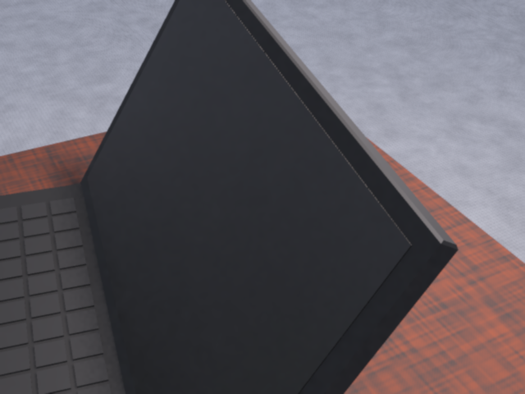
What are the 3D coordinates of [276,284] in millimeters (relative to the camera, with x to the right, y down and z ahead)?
(5, 35, 287)

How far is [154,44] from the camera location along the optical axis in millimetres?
476

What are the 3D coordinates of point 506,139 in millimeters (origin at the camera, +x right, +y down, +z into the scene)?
(606, -142, 1803)

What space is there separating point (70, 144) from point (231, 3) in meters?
0.244

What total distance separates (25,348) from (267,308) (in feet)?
0.561

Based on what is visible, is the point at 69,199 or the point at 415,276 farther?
the point at 69,199

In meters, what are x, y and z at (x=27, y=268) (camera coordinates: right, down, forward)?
(-0.144, 0.044, 0.444)

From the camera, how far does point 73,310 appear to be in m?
0.417

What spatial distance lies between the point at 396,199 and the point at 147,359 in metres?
0.174

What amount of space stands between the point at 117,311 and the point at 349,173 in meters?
0.192

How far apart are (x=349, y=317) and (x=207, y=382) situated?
3.52 inches

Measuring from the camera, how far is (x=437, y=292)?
455 mm

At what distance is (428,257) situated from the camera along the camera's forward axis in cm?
22.5

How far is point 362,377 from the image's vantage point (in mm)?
398

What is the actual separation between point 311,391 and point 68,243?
257 millimetres

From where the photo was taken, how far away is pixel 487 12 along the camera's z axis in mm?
2500

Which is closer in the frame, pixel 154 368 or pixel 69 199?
pixel 154 368

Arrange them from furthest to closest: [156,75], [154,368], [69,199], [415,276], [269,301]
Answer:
[69,199] > [156,75] > [154,368] > [269,301] > [415,276]

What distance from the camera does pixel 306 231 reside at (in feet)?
0.919

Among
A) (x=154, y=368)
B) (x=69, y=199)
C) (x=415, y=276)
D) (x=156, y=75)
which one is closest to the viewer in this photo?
(x=415, y=276)

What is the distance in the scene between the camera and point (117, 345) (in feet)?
1.293

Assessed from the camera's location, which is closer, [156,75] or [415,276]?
[415,276]

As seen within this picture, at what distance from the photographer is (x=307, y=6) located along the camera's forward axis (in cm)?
249.8
